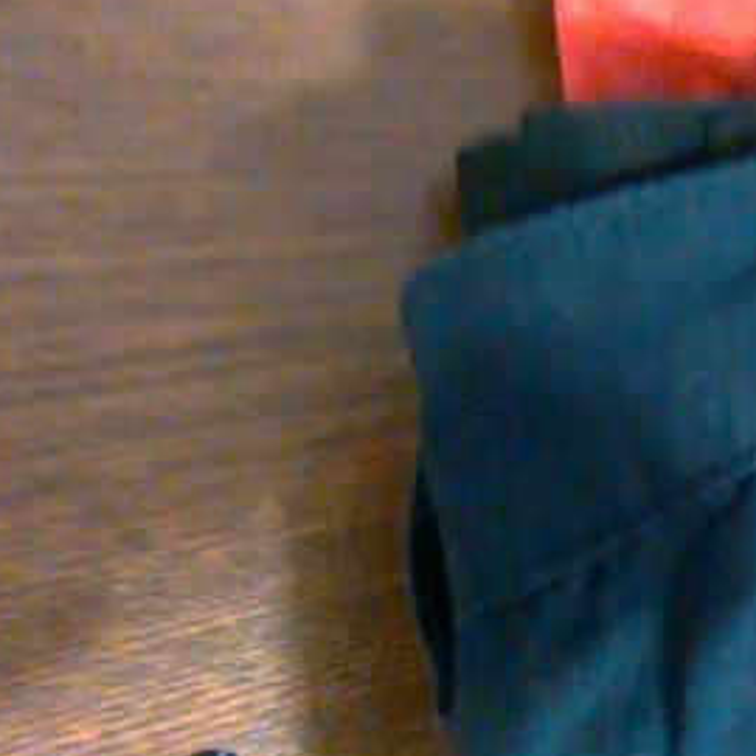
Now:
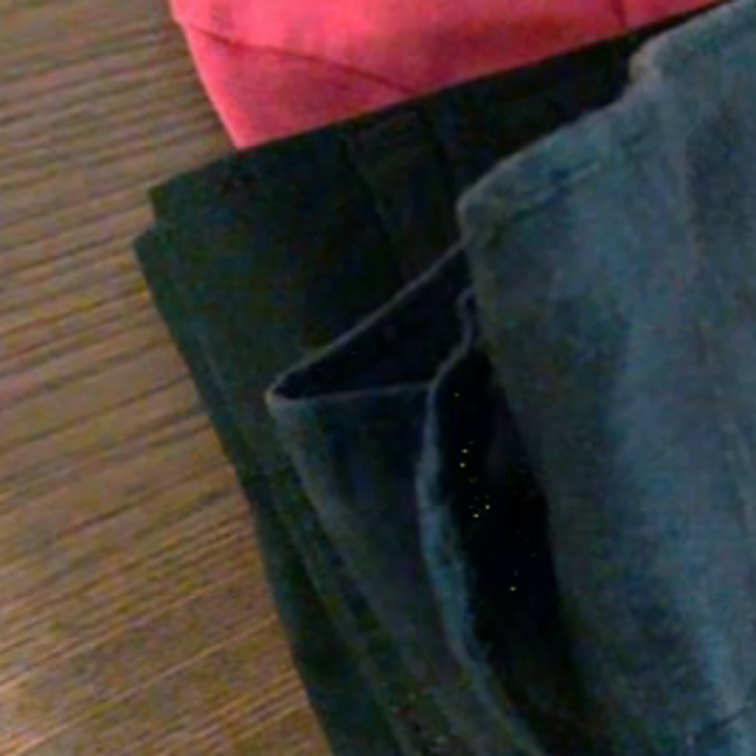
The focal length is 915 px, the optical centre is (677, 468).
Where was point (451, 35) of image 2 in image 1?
out of view
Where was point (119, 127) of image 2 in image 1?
[461, 39]
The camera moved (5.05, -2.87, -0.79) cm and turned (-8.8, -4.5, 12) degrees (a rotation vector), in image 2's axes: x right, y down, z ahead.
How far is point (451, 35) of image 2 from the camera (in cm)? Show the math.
Match in image 1: out of view, so can't triangulate
Depth ≈ 15.3 cm
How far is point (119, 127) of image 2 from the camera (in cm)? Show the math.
Match in image 1: (461, 39)
Lens distortion: small
Corrected for the turn = (461, 39) rotated by (8.8, 4.5, -12) degrees = (416, -83)
Shift in x = 416 - 119 = 297 px
Pixels from centre = 416 - 677 = -261 px
Depth = (focal length * move right - pixels from centre * move ahead) / shift = (915 * 5.05 - (-261) * (-0.79)) / 297 = (4620.75 - 206.19) / 297 = 4414.56 / 297 = 14.9 cm
